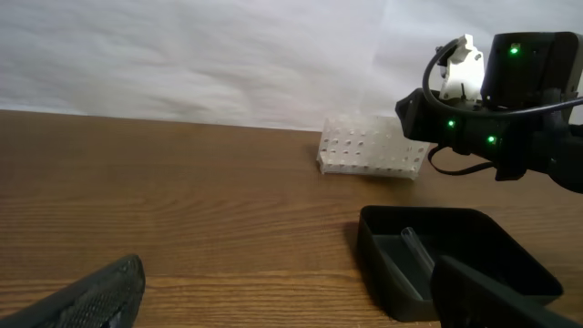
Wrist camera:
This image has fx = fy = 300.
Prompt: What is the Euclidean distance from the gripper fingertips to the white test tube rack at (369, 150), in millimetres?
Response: ~424 millimetres

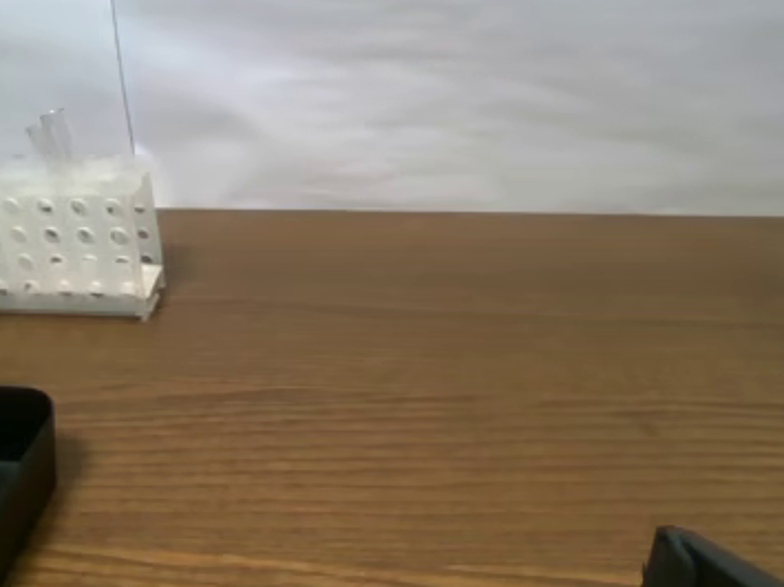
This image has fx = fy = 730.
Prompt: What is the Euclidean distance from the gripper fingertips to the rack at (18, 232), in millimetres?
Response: ~416 millimetres

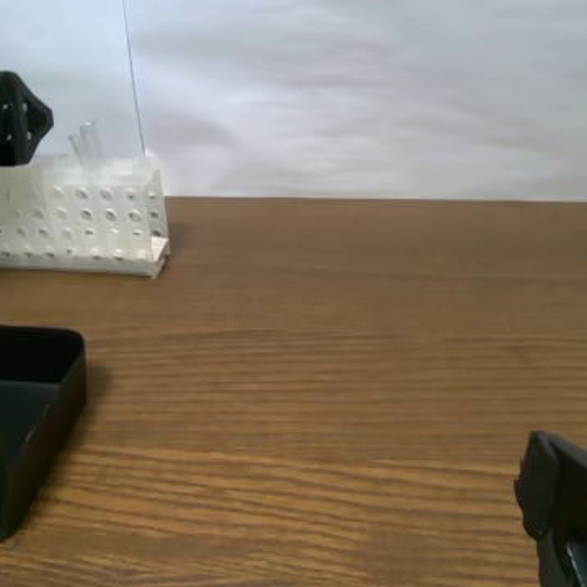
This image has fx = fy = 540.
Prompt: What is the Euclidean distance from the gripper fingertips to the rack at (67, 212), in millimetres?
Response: ~411 millimetres

